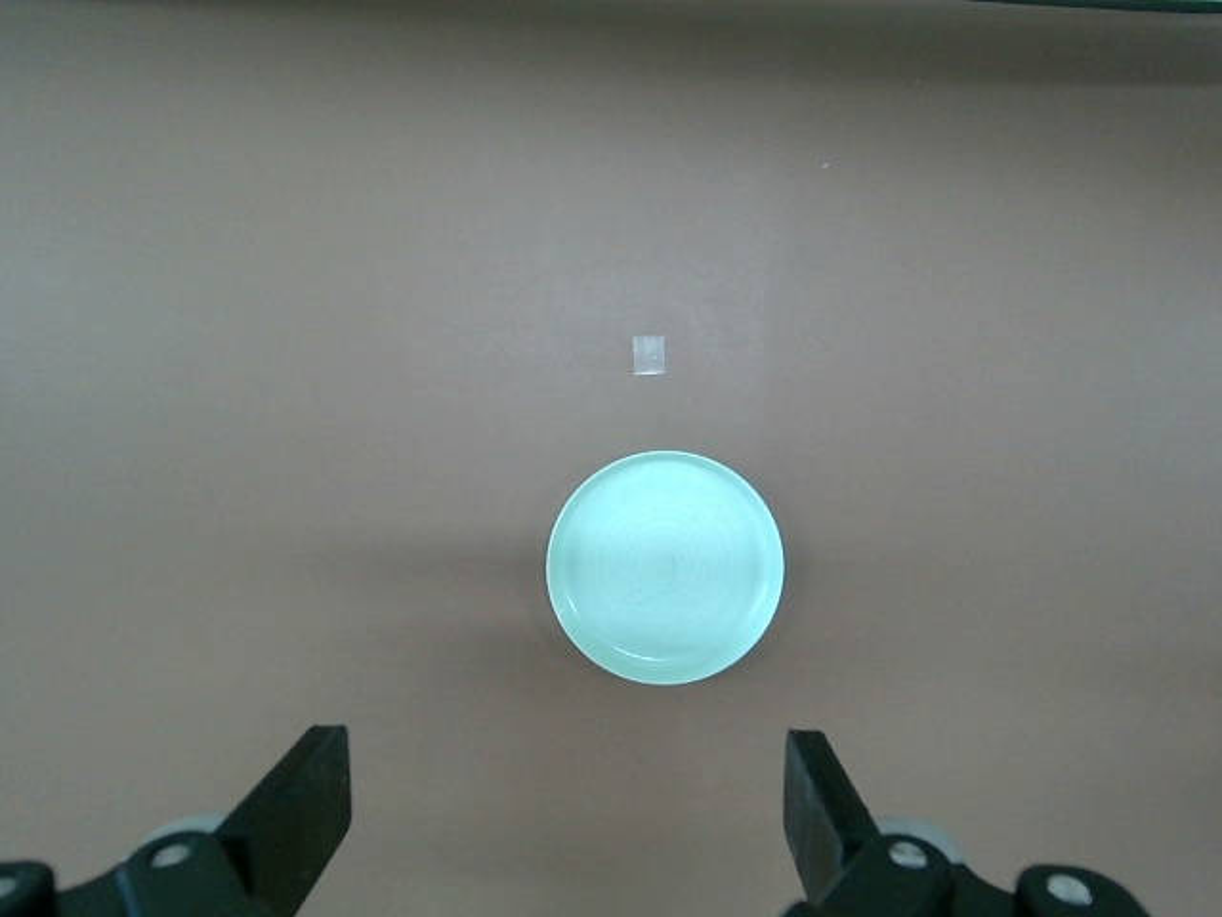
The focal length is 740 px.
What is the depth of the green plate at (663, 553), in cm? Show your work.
Actual size ~ 18.5 cm
Edges: (547, 567), (783, 567)
Size in the image = 783 - 547 = 236 px
Depth = focal length * actual size / size in the image = 740 * 18.5 / 236 = 58.0 cm
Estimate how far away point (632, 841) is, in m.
0.607
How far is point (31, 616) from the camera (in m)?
0.596
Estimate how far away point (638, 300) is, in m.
0.575
